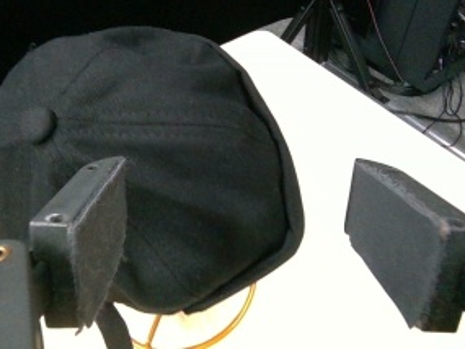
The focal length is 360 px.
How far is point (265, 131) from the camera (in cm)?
18.5
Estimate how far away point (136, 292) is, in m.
0.17
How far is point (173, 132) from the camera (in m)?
0.15
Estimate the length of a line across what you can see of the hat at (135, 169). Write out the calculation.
Real size ≈ 14.5 cm
Opposite edges: (102, 31), (169, 312)
Apparent size = √((169 − 102)² + (312 − 31)²) = 289 px
